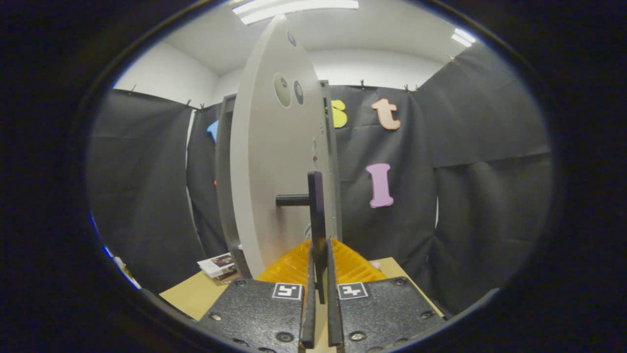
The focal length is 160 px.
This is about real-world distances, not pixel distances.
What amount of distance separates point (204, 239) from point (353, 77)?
2.03 meters

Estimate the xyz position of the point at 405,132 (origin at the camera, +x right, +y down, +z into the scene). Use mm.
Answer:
(571, -347, 871)

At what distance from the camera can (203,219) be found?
0.95 meters

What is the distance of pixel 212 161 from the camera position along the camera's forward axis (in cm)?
100.6

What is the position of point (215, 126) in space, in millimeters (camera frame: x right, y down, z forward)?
(-835, -488, 1012)

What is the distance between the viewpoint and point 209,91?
1.11 m

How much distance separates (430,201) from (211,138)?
1.70 meters

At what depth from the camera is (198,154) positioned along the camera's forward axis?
38.73 inches

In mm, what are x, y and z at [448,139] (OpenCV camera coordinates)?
(752, -254, 639)

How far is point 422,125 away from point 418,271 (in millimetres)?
1263

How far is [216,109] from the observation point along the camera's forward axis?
1019 millimetres

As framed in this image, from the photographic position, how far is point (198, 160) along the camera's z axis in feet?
3.22

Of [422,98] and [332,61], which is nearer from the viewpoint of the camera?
[422,98]

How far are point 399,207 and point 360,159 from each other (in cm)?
42.7

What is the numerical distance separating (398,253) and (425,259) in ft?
0.96

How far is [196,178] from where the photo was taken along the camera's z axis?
0.96 metres

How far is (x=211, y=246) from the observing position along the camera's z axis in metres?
0.94

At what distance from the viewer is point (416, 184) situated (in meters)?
0.87

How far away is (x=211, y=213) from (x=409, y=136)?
153.8 centimetres
